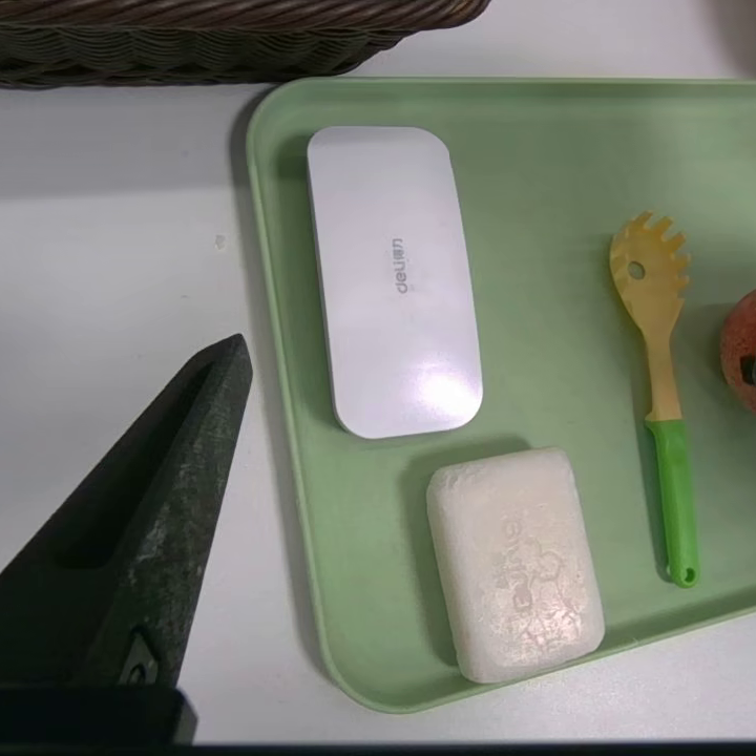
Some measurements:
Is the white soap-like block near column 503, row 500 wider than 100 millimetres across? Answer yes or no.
no
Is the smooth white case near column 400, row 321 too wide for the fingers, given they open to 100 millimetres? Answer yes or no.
no
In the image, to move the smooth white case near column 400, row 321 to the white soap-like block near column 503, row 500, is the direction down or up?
down
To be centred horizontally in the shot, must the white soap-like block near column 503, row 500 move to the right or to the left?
left
